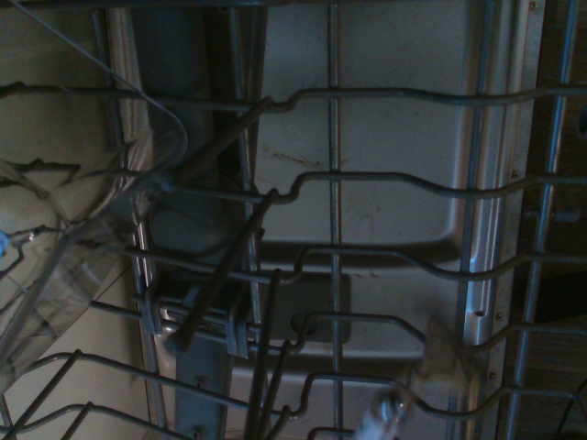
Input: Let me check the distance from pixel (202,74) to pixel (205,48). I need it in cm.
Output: 1.2 cm
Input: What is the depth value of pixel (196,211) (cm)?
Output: 22.1 cm
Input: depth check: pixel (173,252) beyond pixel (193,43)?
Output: Yes
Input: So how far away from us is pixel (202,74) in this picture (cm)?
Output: 20.1 cm
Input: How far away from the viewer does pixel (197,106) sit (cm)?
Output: 19.3 cm
